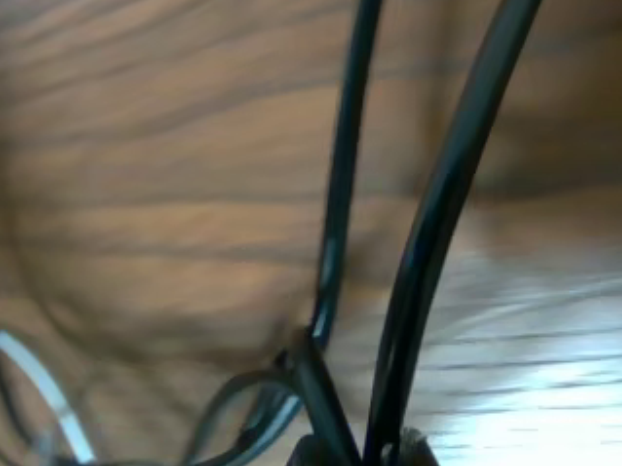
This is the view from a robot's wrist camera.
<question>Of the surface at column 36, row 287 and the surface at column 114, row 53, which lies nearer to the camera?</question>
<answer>surface at column 114, row 53</answer>
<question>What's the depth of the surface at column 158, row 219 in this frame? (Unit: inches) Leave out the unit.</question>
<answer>6.8</answer>
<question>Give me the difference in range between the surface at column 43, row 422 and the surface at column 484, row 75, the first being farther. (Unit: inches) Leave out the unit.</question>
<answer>3.7</answer>
